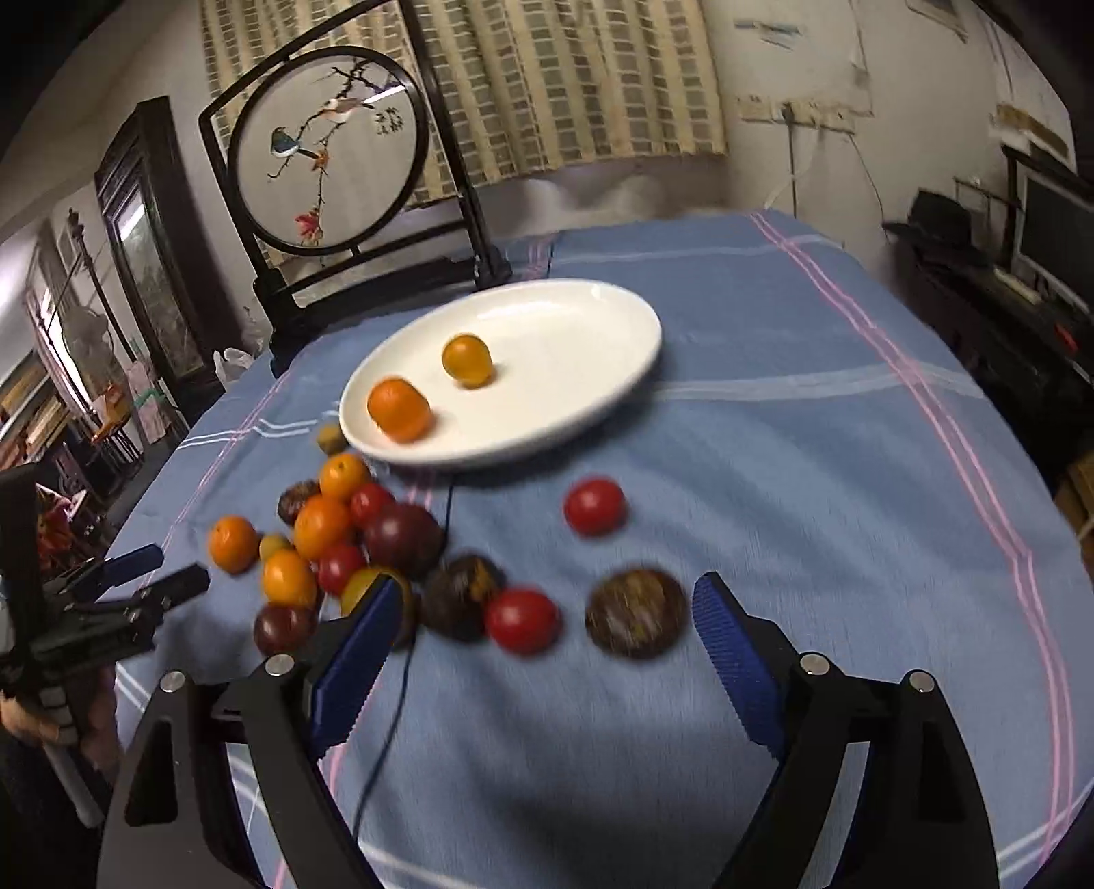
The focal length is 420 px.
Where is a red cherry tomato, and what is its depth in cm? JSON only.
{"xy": [594, 507], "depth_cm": 19.6}
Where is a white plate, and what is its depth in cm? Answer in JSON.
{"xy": [571, 347], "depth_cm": 33.7}
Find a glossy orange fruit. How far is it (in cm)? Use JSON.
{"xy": [396, 405], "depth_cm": 27.1}
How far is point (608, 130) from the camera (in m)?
0.79
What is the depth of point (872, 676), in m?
0.12
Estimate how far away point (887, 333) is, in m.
0.25
